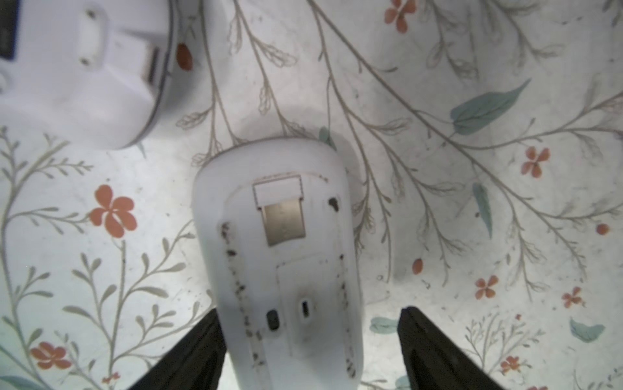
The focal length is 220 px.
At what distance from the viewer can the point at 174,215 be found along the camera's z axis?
0.09 m

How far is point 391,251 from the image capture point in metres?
0.10

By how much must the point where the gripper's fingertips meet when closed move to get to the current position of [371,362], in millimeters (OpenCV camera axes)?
(32, 35, 23)

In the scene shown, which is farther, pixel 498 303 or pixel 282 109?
pixel 498 303

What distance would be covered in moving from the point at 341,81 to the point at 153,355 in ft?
0.47

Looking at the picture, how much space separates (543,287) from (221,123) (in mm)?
178

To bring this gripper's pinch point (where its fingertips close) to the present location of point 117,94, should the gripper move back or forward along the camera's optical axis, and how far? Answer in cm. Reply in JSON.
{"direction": "back", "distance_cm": 3.9}

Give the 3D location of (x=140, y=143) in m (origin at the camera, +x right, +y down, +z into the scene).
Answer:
(-0.065, -0.018, 0.083)

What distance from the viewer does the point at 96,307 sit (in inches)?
3.82

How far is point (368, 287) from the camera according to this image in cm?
10.7

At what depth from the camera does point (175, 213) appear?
0.09m

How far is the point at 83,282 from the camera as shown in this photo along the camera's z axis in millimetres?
94

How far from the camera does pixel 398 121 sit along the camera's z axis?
8.9cm

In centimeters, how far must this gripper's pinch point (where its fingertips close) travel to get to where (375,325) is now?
4.0

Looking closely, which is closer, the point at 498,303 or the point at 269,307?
the point at 269,307

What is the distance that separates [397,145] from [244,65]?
0.217ft

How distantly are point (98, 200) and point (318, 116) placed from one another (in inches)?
3.64

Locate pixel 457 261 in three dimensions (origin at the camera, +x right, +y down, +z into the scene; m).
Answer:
(0.072, 0.031, 0.108)

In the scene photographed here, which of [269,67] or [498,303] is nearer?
[269,67]

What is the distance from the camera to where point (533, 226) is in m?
0.11

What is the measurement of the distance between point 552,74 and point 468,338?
0.12 meters

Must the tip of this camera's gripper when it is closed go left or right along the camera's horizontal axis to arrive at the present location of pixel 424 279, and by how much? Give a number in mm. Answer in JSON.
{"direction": "right", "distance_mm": 56}

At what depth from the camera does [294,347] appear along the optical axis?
0.273ft

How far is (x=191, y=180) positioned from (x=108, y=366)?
9.7 centimetres

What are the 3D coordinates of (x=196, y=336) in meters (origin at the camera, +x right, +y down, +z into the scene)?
(-0.040, 0.046, 0.075)
